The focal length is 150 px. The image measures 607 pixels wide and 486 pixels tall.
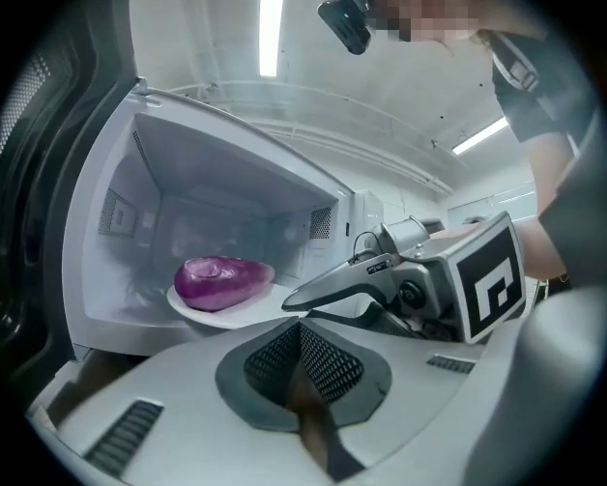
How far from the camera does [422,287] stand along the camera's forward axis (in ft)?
0.21

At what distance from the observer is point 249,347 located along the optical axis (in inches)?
2.49

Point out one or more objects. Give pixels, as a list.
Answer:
- eggplant (220,281)

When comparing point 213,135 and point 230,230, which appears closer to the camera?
point 213,135

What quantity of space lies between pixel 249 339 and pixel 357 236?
0.711 feet

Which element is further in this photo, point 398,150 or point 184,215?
point 398,150

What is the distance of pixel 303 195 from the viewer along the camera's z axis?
224mm

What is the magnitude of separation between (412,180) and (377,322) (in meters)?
3.70

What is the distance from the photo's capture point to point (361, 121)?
206.7cm

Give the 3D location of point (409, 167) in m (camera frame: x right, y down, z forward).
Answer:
(1.959, -1.397, 2.175)

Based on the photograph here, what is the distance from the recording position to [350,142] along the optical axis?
1977mm

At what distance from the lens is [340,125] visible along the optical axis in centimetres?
215.5

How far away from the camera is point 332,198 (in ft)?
0.73

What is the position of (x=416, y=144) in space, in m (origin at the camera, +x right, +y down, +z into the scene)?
(2.299, -2.014, 2.194)

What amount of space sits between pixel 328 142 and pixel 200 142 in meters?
2.48

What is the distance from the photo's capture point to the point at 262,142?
0.450 feet

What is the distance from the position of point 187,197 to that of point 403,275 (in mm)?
398

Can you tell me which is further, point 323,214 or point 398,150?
point 398,150
